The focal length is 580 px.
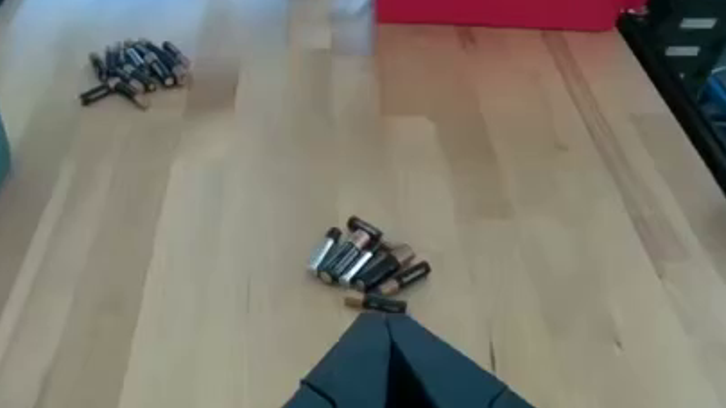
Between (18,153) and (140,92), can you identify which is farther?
(140,92)

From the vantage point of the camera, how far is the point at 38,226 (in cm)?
42.7

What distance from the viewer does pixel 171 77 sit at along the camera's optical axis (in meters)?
0.562

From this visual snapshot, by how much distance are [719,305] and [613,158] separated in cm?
15.4

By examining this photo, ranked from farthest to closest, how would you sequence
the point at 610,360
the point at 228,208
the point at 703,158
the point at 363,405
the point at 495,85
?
the point at 495,85 > the point at 703,158 > the point at 228,208 > the point at 610,360 > the point at 363,405

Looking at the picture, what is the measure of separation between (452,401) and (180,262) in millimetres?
374

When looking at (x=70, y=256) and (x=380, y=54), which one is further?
(x=380, y=54)

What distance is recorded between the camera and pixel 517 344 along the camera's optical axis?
38.8 centimetres

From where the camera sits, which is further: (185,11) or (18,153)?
(185,11)

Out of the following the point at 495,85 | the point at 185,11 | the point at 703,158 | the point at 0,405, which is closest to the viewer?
the point at 0,405

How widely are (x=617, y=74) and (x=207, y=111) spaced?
0.411 metres

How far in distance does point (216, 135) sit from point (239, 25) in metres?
0.185

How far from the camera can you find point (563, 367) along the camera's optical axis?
0.379 m

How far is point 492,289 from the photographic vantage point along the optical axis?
418 millimetres

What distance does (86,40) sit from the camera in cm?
60.5

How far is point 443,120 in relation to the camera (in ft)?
1.794

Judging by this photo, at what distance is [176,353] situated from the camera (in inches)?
14.32

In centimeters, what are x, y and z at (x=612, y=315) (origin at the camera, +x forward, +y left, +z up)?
(40.9, -17.1, -7.8)

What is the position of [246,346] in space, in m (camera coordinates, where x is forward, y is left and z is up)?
(0.372, 0.077, -0.094)

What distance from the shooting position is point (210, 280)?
0.407 m

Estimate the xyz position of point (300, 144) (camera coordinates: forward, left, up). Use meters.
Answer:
(0.513, 0.057, 0.052)

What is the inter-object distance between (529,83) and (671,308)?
267 millimetres

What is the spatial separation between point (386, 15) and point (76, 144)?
35.4cm
